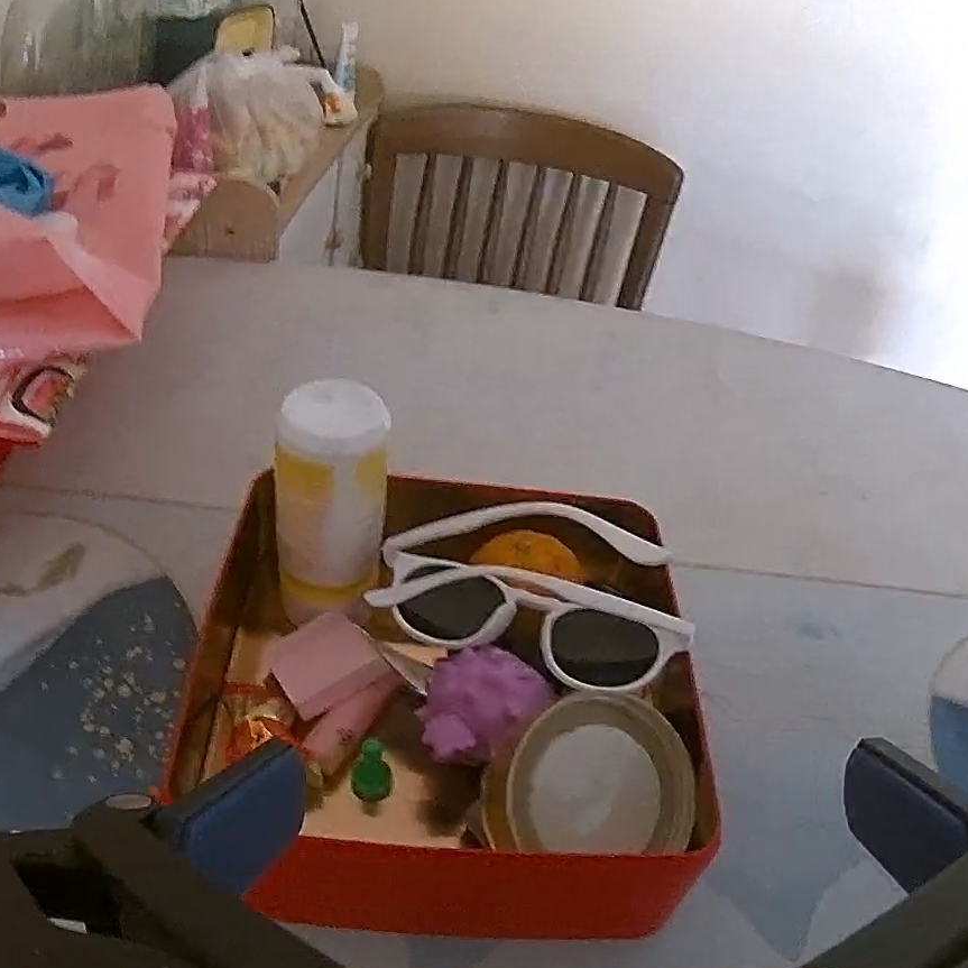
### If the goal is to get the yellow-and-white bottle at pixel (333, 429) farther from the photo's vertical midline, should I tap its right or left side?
Right.

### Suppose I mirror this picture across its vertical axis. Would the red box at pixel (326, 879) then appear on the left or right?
Right.

